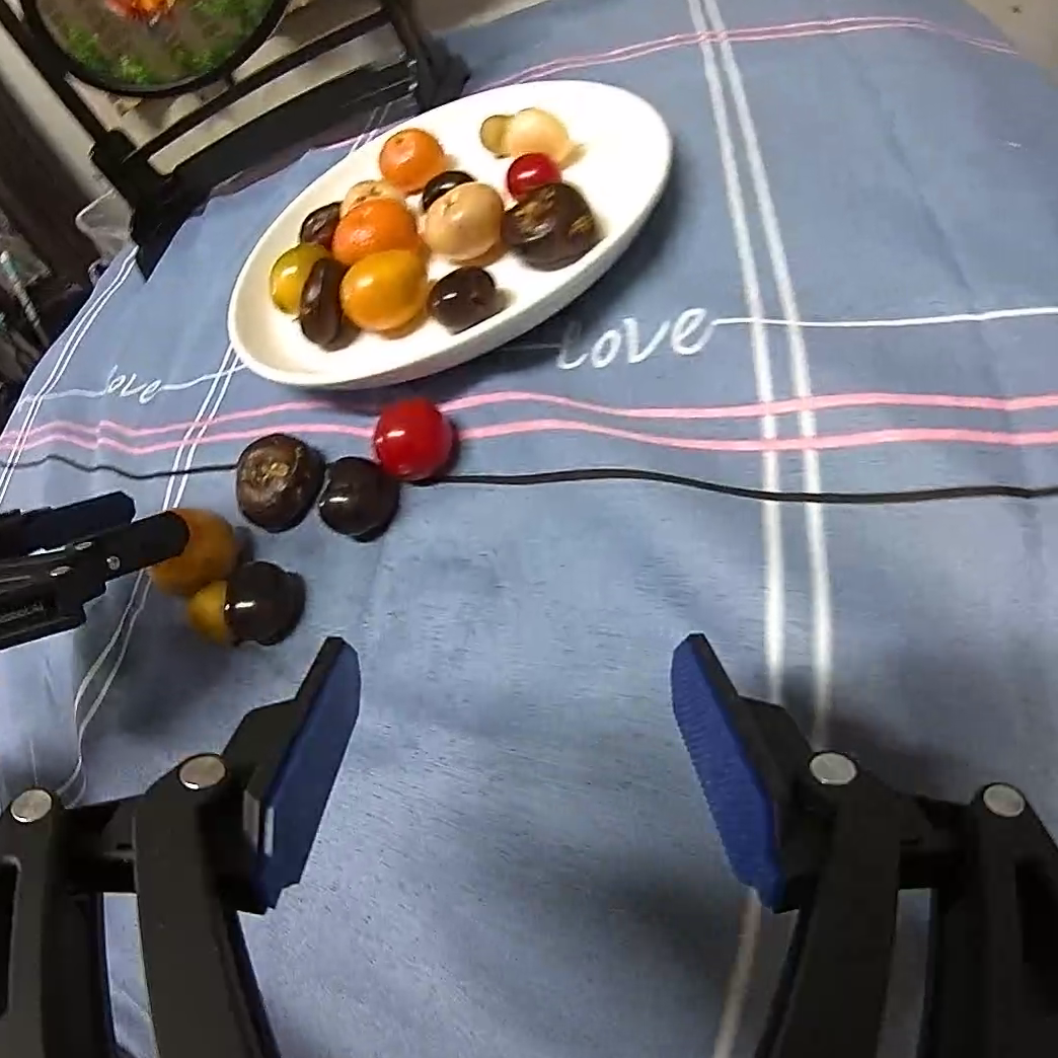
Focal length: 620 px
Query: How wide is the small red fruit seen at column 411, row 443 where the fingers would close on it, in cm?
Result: I'd say 3.2 centimetres.
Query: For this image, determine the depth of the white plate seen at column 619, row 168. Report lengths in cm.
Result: Roughly 29.0 centimetres from the viewpoint.
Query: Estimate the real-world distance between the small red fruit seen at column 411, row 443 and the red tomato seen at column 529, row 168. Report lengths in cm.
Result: roughly 16.1 centimetres
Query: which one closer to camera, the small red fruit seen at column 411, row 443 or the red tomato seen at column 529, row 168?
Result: The small red fruit is nearer the lens.
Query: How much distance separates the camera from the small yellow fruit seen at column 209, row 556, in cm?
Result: Estimated at 24.2 centimetres.
